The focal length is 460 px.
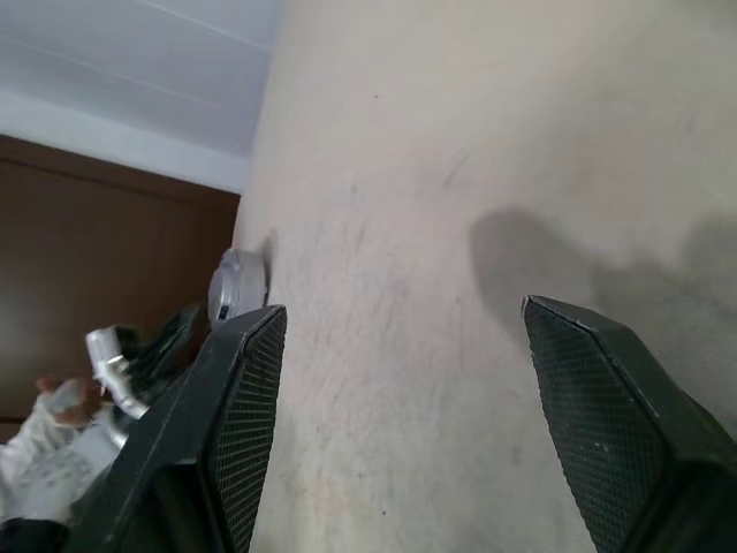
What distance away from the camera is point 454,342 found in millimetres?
148

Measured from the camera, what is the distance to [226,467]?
0.209 feet

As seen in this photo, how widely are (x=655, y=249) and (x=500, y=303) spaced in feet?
0.148

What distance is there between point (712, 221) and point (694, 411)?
4.3 cm

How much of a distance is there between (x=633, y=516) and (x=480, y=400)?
0.224ft

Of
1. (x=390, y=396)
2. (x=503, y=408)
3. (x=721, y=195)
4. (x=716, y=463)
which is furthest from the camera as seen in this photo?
(x=390, y=396)

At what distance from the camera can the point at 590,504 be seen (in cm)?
7.4

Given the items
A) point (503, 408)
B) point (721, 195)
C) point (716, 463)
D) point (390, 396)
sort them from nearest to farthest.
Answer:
point (716, 463) < point (721, 195) < point (503, 408) < point (390, 396)

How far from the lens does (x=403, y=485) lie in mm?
159

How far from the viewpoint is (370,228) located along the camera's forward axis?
0.737 ft

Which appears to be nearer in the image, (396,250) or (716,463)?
(716,463)

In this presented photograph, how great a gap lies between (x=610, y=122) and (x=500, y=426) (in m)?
0.082

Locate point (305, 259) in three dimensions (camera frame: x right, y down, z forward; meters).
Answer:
(-0.041, -0.011, 0.322)

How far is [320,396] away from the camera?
248 millimetres

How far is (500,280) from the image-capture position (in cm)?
13.4

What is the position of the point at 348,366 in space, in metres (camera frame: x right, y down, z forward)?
(-0.007, 0.044, 0.222)

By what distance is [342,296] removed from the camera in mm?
244

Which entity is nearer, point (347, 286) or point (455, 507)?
point (455, 507)

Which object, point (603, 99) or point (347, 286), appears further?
point (347, 286)

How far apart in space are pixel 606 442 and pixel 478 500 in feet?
0.216

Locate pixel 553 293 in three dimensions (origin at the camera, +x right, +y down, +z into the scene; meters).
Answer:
(0.049, 0.004, 0.116)

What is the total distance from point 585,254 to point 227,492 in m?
0.093

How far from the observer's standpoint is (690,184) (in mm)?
90
